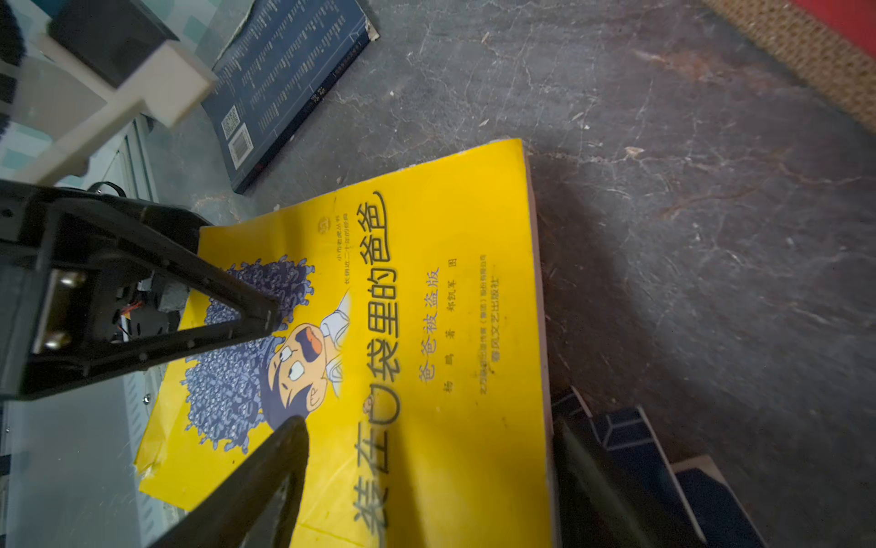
Where is the dark blue book at pixel x=299, y=40 left-right relative to the gripper fingers, and how far? Use a full sentence.
The arm's lateral step to align the jaws with the dark blue book at pixel x=299, y=40 is 0.118 meters to the left.
Quick check: fingertips to the dark blue book at pixel x=299, y=40, along the approach axis, how far? Use a full sentence.
The gripper's remaining advance to be level with the dark blue book at pixel x=299, y=40 is 0.260 meters.
In the hand cam, gripper up or down to aim squarely at the dark blue book at pixel x=299, y=40? Use a full sentence.
For the fingers to point right at the dark blue book at pixel x=299, y=40, the wrist-cam view says move up.
